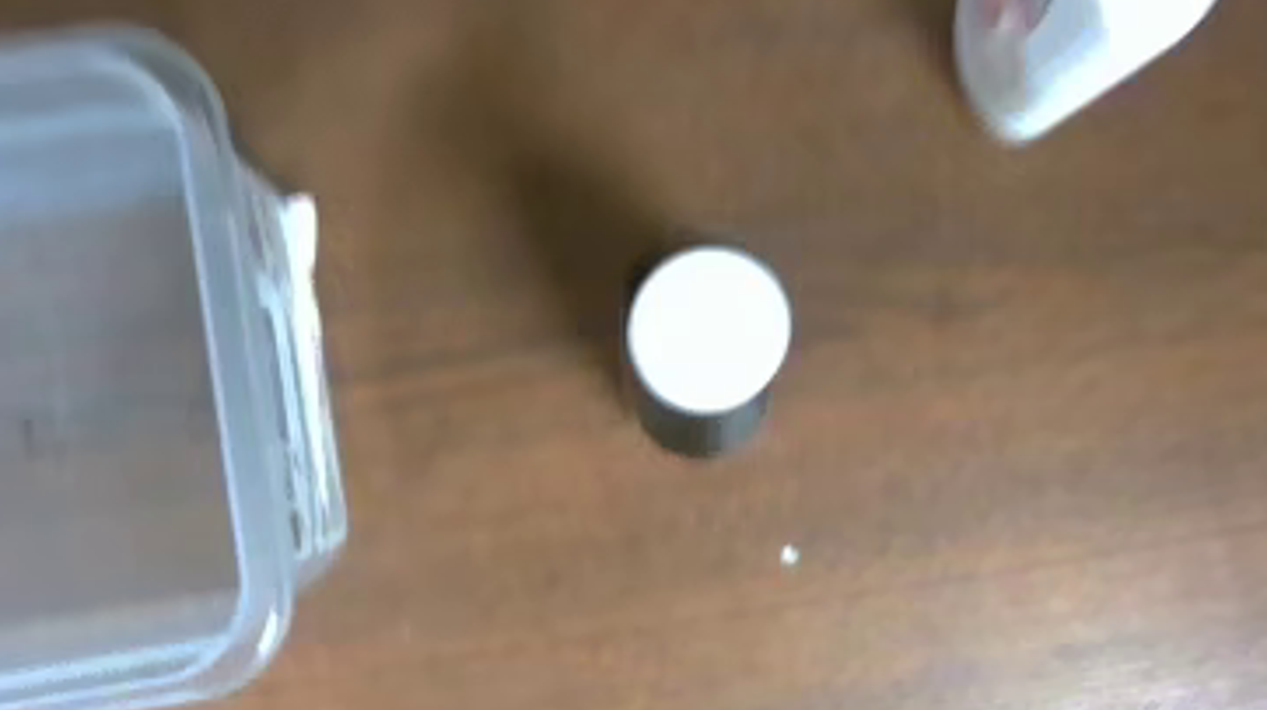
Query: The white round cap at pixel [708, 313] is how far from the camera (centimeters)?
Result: Somewhere near 21.0 centimeters.
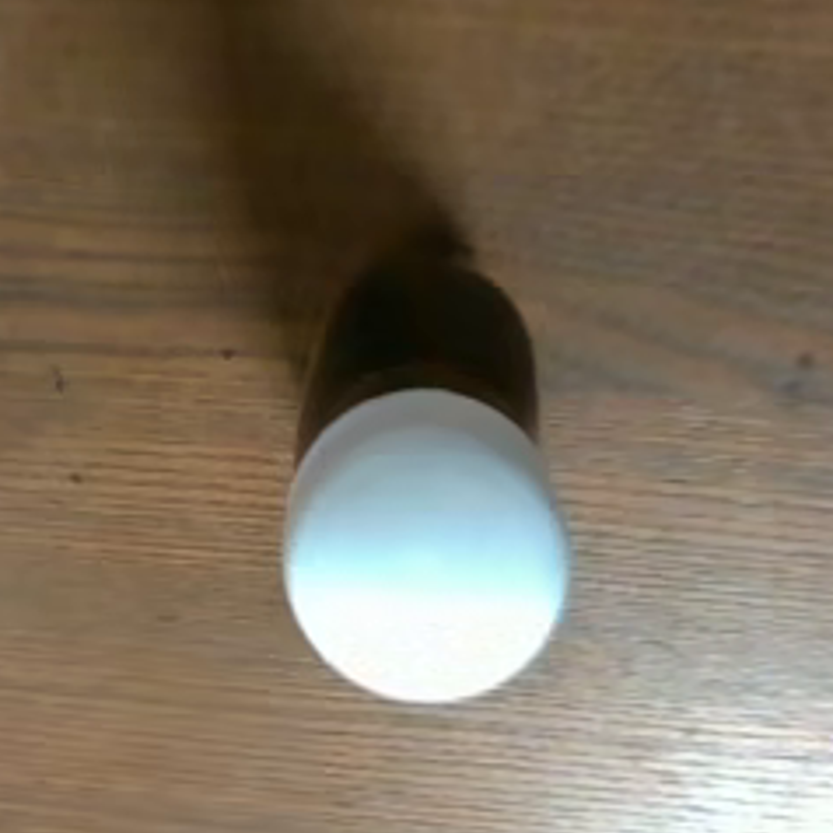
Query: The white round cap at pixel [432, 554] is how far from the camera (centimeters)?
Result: Somewhere near 11.2 centimeters.
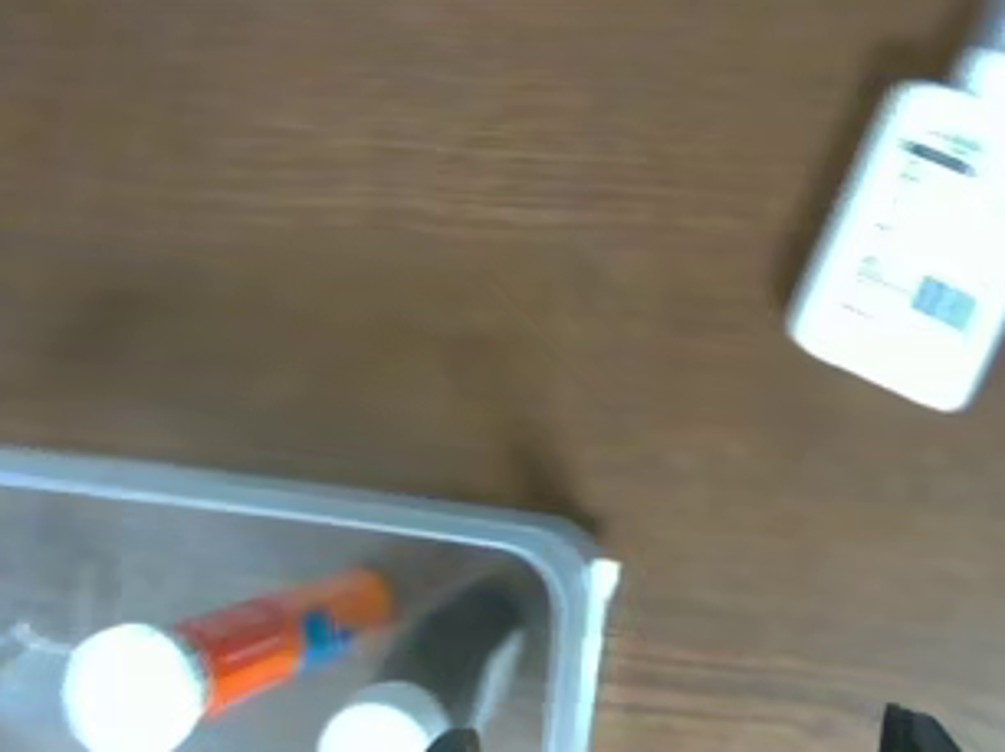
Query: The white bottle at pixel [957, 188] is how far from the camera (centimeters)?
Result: Somewhere near 34.3 centimeters.
